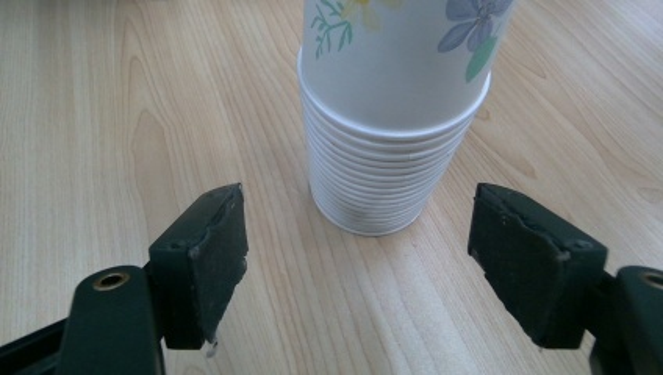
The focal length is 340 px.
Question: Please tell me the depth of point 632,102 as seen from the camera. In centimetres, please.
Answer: 24.2cm

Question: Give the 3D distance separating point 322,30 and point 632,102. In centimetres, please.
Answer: 26.4cm

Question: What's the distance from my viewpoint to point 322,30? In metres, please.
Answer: 0.096m

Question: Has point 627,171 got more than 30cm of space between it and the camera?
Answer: no

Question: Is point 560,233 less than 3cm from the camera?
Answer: no

